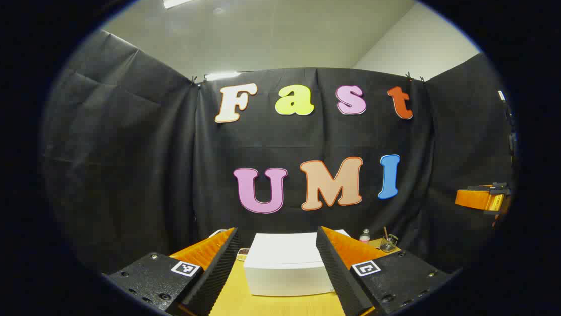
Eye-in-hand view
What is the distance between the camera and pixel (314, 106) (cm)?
Estimated at 87.6 cm.

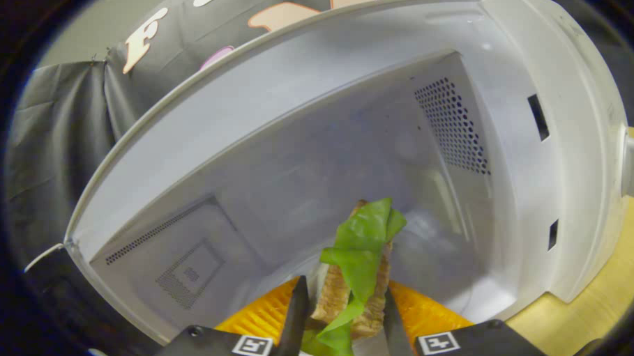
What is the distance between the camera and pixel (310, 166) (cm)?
Estimated at 38.1 cm.

